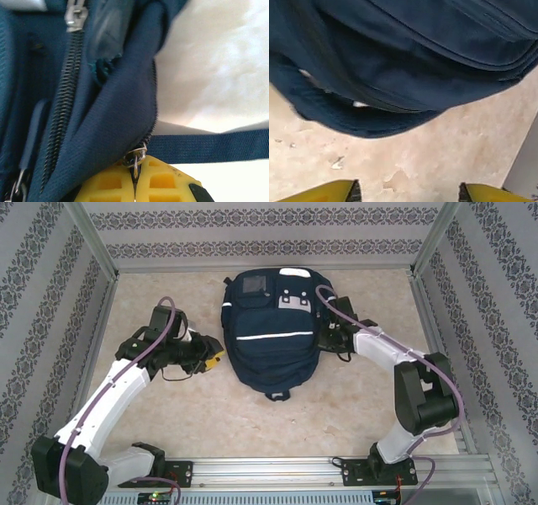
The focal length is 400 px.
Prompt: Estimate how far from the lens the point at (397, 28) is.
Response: 205 mm

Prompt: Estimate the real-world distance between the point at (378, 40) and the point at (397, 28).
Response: 14 mm

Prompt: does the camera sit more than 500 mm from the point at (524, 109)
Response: Yep

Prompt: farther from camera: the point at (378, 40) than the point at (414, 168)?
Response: Nope

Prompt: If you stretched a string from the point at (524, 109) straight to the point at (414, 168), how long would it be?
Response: 274 mm

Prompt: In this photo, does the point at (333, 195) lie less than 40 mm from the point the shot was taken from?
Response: Nope

